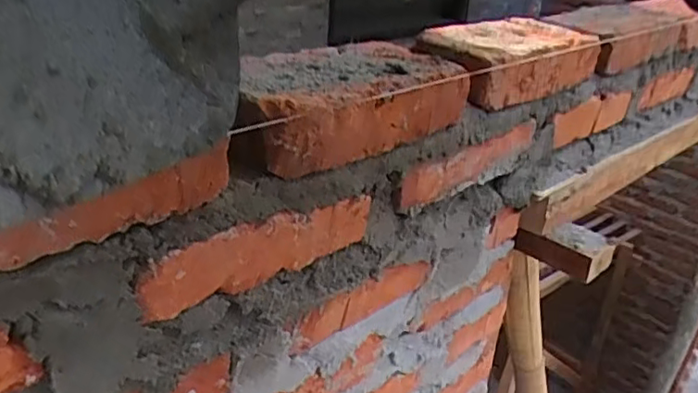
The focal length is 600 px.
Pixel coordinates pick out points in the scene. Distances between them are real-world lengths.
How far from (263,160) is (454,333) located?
36.4 centimetres

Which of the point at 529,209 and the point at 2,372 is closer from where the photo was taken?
the point at 2,372

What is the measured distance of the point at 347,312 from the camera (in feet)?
1.63

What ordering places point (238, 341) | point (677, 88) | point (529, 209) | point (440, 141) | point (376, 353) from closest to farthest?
point (238, 341) → point (440, 141) → point (376, 353) → point (529, 209) → point (677, 88)

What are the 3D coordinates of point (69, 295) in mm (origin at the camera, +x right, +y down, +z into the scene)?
(-146, 52, 311)

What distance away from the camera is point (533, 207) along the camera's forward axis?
64.0 centimetres

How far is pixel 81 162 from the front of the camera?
19.9cm

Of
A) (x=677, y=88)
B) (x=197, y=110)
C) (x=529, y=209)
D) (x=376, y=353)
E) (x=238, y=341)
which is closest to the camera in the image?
(x=197, y=110)

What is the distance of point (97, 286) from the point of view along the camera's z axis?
320 millimetres

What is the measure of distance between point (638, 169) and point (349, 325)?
0.52 metres

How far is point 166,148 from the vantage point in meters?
0.22

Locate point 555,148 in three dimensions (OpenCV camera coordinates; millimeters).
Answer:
(225, -52, 648)

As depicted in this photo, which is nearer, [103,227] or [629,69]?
[103,227]

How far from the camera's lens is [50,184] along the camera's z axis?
190mm

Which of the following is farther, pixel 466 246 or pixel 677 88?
pixel 677 88

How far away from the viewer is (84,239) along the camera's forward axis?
0.31 m

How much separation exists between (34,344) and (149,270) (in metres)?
0.07

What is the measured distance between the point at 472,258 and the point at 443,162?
14.1 cm

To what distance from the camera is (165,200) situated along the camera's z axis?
33.0cm

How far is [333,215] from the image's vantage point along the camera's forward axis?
43.3 centimetres

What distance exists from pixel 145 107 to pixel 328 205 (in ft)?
0.71

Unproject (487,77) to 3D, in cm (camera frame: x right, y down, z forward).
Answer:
(11.6, -10.0, 50.0)

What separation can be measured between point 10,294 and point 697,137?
99.7 cm
